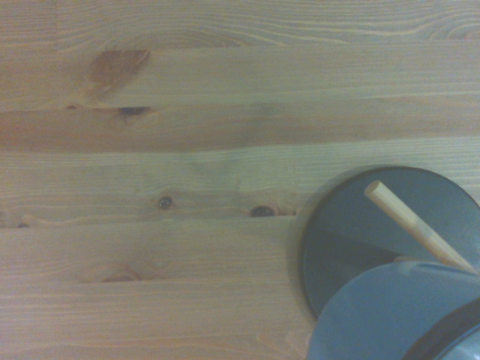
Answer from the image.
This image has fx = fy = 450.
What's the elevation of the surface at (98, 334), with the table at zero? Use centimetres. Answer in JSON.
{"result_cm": 0.0}
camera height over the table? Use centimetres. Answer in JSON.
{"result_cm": 36.4}
